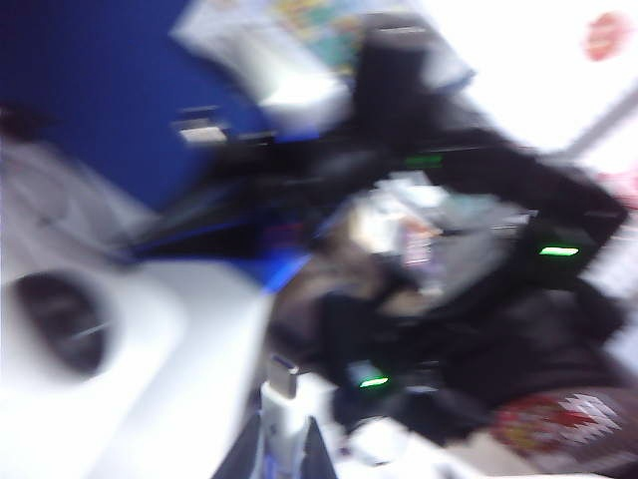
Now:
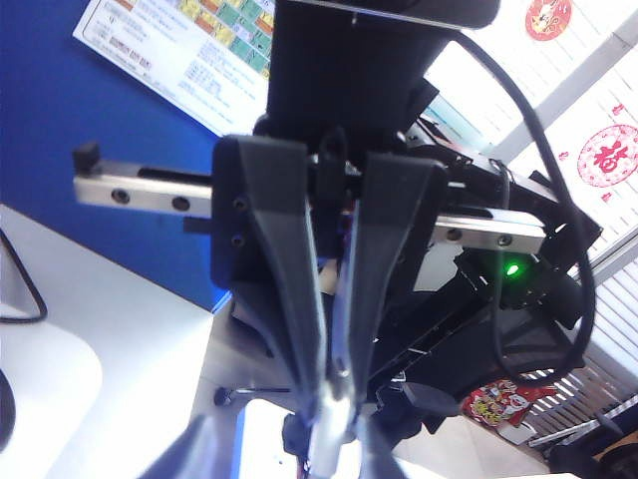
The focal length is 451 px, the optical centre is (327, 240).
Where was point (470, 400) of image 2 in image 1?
[504, 422]
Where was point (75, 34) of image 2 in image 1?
[169, 33]
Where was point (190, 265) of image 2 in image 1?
hidden
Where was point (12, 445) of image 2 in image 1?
[112, 367]
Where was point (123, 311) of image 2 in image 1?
[193, 281]
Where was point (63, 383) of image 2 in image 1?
[152, 325]
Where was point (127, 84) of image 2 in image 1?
[212, 78]
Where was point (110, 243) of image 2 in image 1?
hidden
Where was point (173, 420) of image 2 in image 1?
[236, 376]
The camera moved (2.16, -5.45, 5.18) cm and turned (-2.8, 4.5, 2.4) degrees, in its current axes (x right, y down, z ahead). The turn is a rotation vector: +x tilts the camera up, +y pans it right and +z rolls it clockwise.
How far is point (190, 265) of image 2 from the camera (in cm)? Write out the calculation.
In image 1: hidden, so can't triangulate
Estimated depth ≈ 63.7 cm
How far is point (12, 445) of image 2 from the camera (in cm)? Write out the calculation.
In image 1: (112, 367)
Lens distortion: small
With the camera's turn undone = (112, 367) rotated by (2.8, -4.5, -2.4) degrees = (75, 358)
Parallax in y = 358 − 445 = -87 px
Pixels from centre = 358 − 240 = 118 px
Depth = (focal length × move down − pixels from centre × move ahead) ÷ parallax = (451 × (-5.45) − 118 × 5.18) ÷ (-87) = (-2457.95 − 611.24) ÷ (-87) = -3069.19 ÷ (-87) = 35.3 cm
